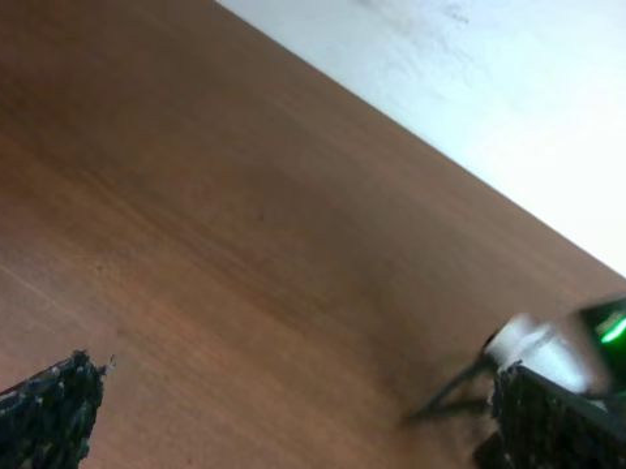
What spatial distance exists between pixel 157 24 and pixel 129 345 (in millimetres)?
451

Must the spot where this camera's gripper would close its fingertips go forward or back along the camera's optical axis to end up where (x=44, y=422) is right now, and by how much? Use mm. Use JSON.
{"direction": "back", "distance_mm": 21}

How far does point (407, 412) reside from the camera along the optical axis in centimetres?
38.6

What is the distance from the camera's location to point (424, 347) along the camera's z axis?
1.436ft

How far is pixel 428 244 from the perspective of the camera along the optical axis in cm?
53.7

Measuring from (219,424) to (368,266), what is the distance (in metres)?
0.230

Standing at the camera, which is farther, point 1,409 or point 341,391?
point 341,391

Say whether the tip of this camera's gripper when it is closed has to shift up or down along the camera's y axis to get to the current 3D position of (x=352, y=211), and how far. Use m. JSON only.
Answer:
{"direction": "up", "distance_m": 0.061}

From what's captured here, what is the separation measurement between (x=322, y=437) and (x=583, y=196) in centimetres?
54.6

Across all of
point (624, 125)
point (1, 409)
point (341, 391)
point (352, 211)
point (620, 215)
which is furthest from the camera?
point (620, 215)

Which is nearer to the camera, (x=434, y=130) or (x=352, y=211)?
(x=352, y=211)

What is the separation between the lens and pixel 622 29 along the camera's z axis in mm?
500

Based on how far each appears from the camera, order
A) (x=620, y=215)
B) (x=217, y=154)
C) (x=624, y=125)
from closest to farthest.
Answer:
(x=217, y=154)
(x=624, y=125)
(x=620, y=215)

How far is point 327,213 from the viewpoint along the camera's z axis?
1.618ft

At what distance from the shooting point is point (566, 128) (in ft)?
1.939

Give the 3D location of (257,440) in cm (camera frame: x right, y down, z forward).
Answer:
(-4.2, 15.6, 31.8)

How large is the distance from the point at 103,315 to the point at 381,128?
476mm

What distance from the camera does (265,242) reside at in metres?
0.429

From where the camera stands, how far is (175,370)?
12.69 inches

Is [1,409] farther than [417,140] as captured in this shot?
No

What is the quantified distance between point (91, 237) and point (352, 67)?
0.468 metres

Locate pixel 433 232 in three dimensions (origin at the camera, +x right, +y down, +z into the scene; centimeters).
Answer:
(15.7, -0.3, 55.4)

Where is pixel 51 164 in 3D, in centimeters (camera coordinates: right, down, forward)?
(-23.8, -6.4, 37.9)

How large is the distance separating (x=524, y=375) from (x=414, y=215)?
1.574ft

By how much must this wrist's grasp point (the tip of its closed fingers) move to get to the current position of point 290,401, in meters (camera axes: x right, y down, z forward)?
(-0.016, 0.103, 0.251)

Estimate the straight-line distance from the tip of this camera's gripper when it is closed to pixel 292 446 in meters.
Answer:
0.265

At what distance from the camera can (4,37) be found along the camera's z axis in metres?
0.441
